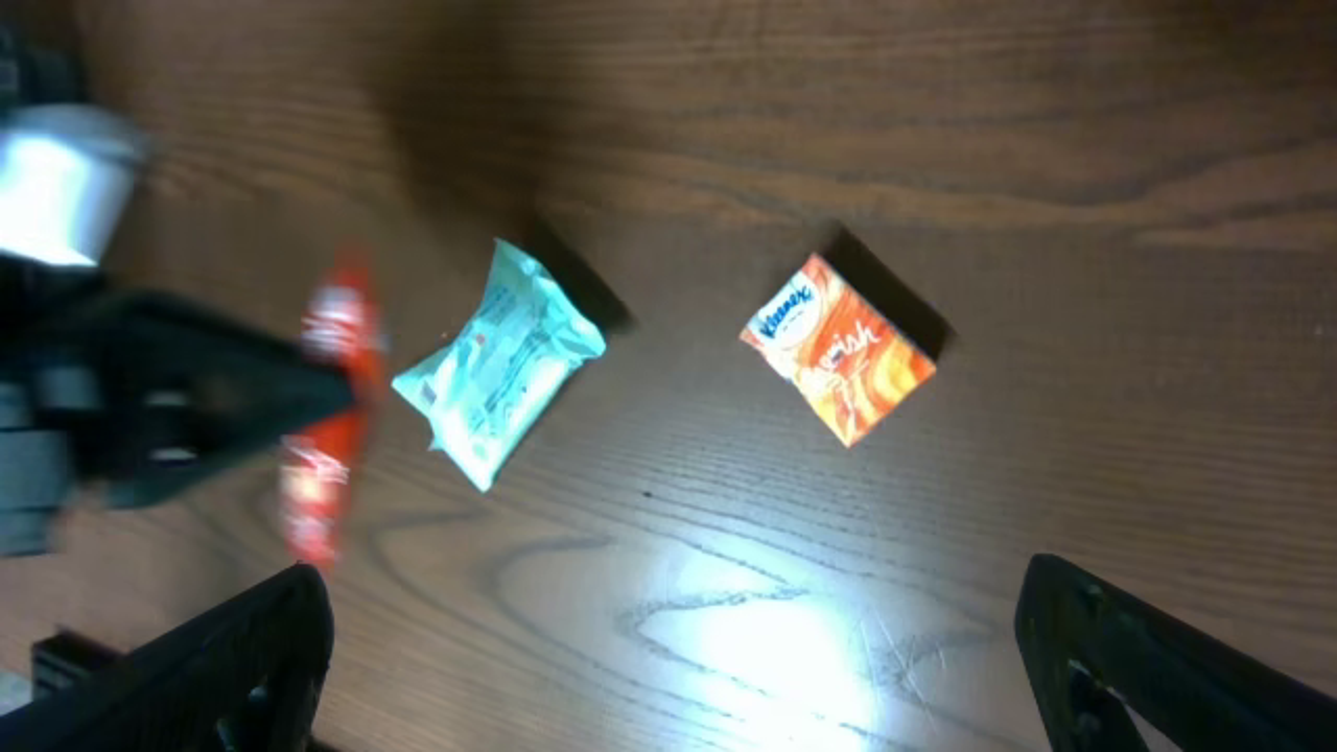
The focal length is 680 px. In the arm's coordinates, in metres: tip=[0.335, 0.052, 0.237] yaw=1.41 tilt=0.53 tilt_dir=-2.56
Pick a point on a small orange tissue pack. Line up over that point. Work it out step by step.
Small orange tissue pack: pixel (832, 345)
Where the gripper would land: (846, 432)
Error right in the image ≈ -0.006 m
Error up in the image ≈ 0.038 m
Image right, in the arm's axes = (cos(yaw), sin(yaw)) = (cos(1.41), sin(1.41)) = (0.160, 0.987)
Image up, in the arm's axes = (-sin(yaw), cos(yaw)) = (-0.987, 0.160)
Move = error right * image right + error up * image up = -0.006 * (0.160, 0.987) + 0.038 * (-0.987, 0.160) = (-0.038, 0.000) m
New position = tip + move = (0.335, 0.052) + (-0.038, 0.000) = (0.297, 0.052) m
Length of the move = sqrt((-0.038)^2 + 0.000^2) = 0.038 m
Lined up to begin with (within 0.02 m)? 0.038 >= 0.02, so no
